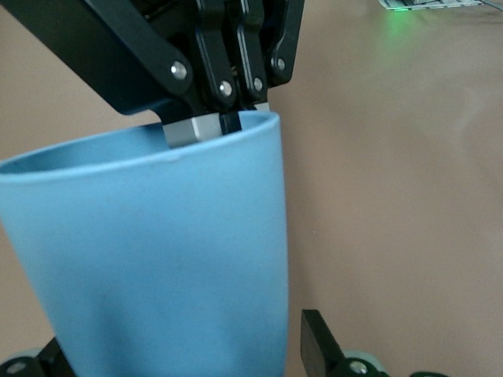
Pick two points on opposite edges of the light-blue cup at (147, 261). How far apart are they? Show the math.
True size ≈ 7.5 cm
Endpoints: (25, 271), (286, 251)
Size in pixels = √((286 - 25)² + (271 - 251)²) = 262 px
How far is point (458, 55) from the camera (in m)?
0.63
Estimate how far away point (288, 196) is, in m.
0.46
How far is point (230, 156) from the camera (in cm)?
8.4
